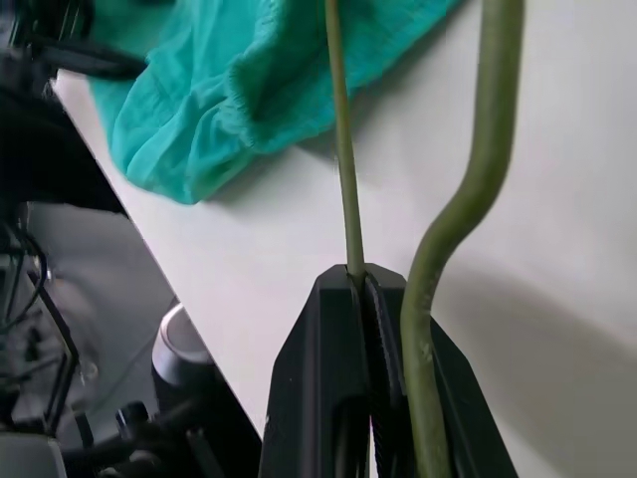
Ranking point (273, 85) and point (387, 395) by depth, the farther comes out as point (273, 85).
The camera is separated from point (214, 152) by sixteen centimetres.
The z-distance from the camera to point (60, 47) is twenty-three centimetres.
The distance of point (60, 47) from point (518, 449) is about twenty-nine centimetres.
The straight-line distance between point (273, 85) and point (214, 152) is four centimetres.
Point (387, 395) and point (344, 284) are two centimetres apart.
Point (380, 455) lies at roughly six centimetres from the camera.
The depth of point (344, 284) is eight centimetres.
